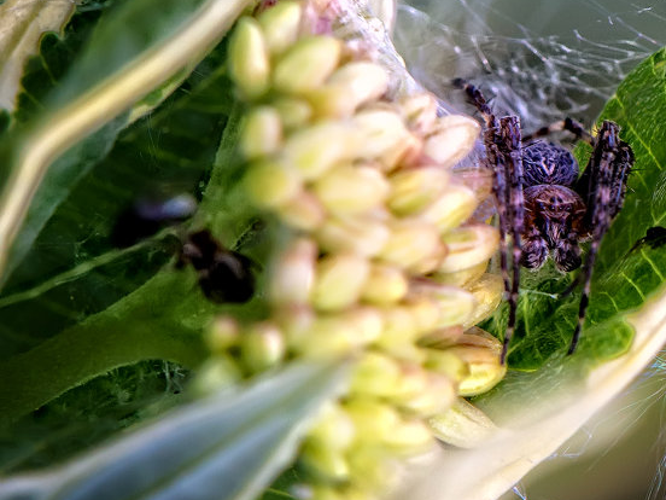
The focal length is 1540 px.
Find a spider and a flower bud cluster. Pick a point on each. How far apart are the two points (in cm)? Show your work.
Spider: at (549, 198), depth: about 12.4 cm
Flower bud cluster: at (358, 253), depth: about 9.5 cm
Offset across the image: about 1.3 cm
Depth offset = 12.4 - 9.5 = 2.9 cm
Straight-line distance = sqrt(offset across the image^2 + depth offset^2) = sqrt(1.3^2 + 2.9^2) = 3.2 cm
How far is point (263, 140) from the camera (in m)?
0.09
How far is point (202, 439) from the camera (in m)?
0.08
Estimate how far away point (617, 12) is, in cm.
18.6
